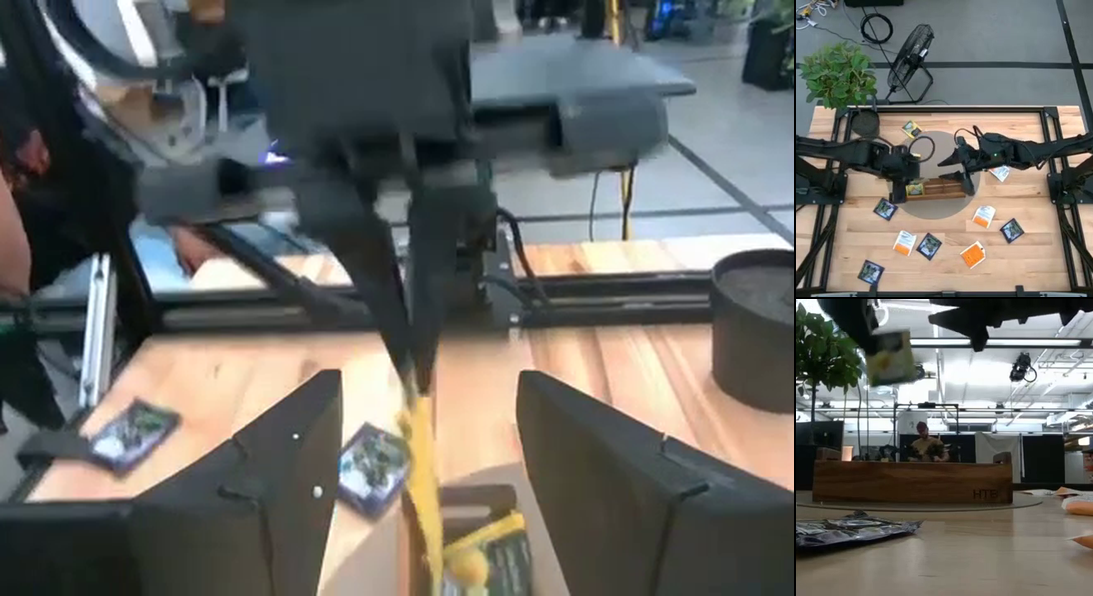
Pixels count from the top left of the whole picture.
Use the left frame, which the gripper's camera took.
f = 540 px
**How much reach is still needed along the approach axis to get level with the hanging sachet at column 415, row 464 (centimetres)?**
About 5.2 cm.

